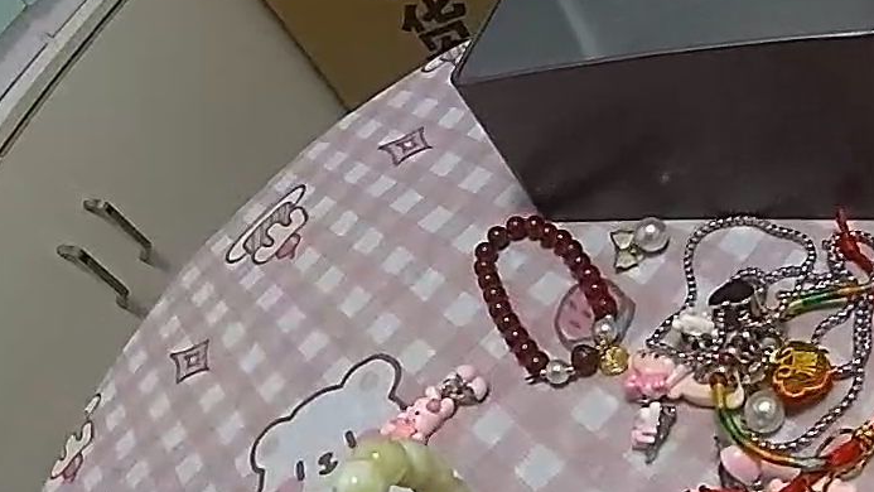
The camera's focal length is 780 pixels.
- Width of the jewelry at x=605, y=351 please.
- 3.9 centimetres.
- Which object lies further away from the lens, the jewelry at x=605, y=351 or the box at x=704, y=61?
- The jewelry.
